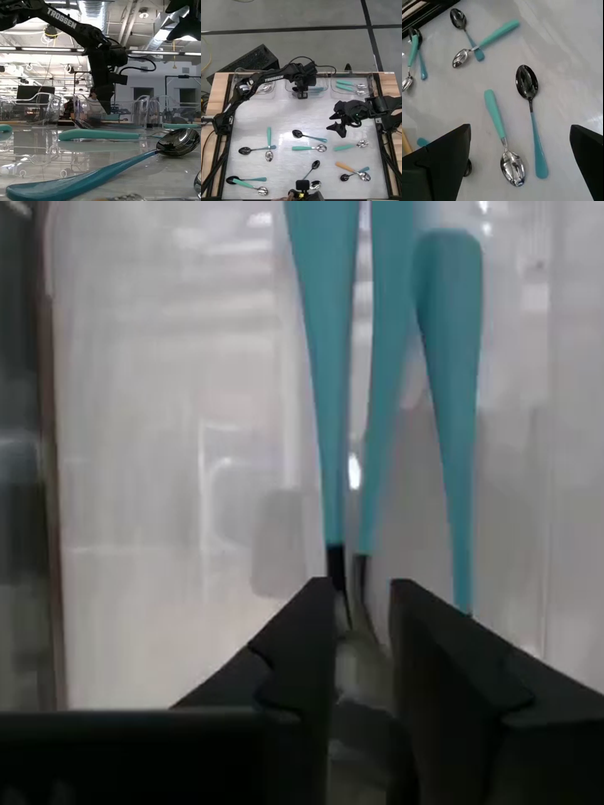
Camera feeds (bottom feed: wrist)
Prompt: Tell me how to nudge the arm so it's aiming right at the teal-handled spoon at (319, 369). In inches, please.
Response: Approximately 0.3in to the left and 1.7in up.

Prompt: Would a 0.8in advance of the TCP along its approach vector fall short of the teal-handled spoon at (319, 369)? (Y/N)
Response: Y

